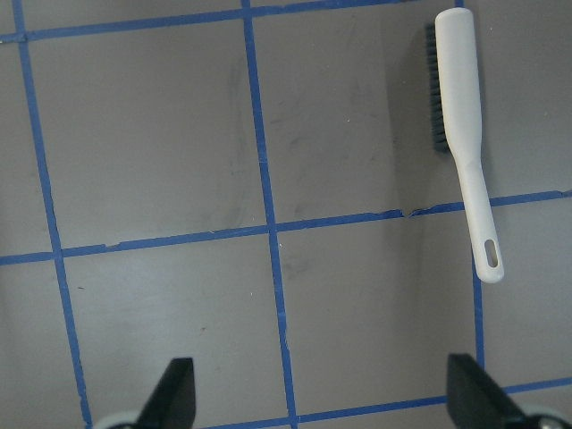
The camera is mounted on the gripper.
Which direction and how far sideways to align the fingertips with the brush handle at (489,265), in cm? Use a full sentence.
Compared with the fingertips, the brush handle at (489,265) sits off to the side by 18.4 centimeters to the right.
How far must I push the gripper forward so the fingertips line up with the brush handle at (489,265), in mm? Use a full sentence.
Looking down the gripper's axis, the fingertips are behind the brush handle at (489,265) by 250 millimeters.
